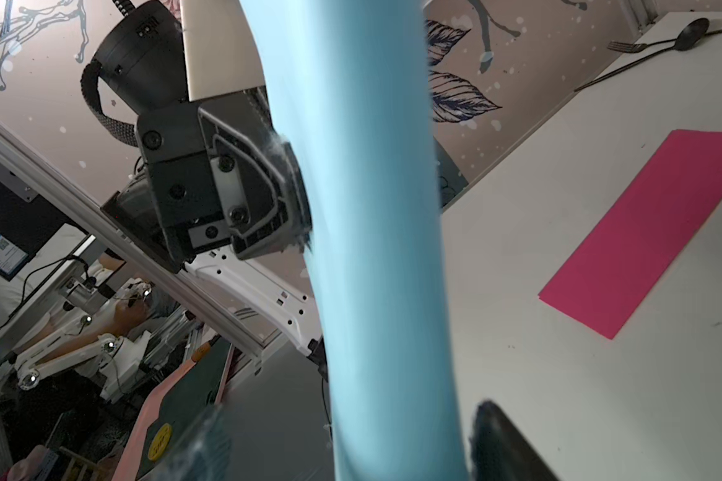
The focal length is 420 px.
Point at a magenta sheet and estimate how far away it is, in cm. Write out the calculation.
Position in the image: (651, 230)
Opposite edges: (574, 319), (721, 132)
Size in the image = √((721 - 574)² + (319 - 132)²) = 238 px
Actual size ≈ 29.9 cm
Depth = focal length × actual size / size in the image = 420 × 29.9 / 238 = 52.8 cm
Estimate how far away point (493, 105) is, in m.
0.847
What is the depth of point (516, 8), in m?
0.794
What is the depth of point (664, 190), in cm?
53.1
